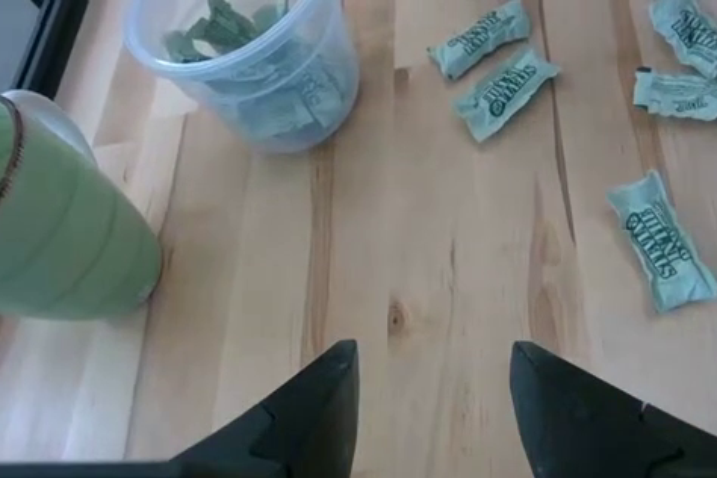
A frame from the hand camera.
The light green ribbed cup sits 0.18 meters from the gripper's fingertips.
